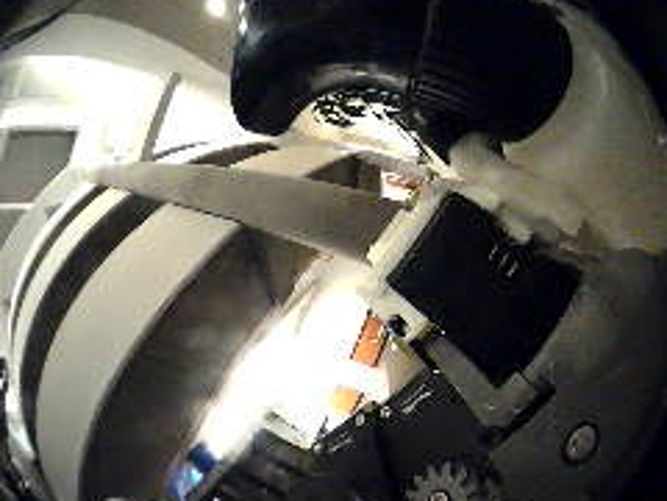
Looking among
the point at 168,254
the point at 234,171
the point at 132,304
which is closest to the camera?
the point at 132,304

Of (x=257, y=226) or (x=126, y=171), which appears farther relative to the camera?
(x=126, y=171)

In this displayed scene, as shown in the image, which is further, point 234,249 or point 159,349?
point 234,249

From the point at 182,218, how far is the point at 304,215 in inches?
56.43

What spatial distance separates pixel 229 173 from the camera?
6.482 feet

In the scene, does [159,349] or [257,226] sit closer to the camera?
[159,349]

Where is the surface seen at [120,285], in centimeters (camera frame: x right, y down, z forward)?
(-188.8, 27.4, 131.4)

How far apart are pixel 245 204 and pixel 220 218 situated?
374mm

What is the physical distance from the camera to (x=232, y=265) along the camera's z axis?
6.378 feet

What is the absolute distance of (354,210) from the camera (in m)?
1.703

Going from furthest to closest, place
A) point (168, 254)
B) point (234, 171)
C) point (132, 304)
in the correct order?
point (234, 171), point (168, 254), point (132, 304)

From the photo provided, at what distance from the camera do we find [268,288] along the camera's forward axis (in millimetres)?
2676

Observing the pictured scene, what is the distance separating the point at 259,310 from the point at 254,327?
0.825 feet

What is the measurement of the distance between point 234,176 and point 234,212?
14.82 inches

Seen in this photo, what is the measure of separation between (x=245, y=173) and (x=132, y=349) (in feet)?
6.024

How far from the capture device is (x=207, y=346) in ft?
5.986

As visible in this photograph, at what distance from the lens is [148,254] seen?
5.207 feet

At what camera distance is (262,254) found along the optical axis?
2.386 metres

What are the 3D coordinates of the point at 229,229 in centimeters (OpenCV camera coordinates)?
(-101.3, -21.8, 193.3)

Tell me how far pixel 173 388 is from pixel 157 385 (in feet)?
0.801

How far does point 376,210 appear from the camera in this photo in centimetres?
166.4

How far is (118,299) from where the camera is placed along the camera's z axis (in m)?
1.221

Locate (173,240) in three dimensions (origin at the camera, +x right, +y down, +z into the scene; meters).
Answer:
(-1.563, -0.124, 1.751)
